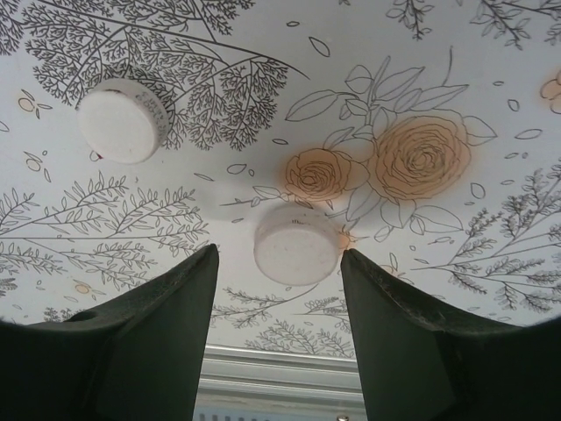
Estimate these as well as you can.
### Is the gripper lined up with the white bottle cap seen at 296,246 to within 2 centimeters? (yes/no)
yes

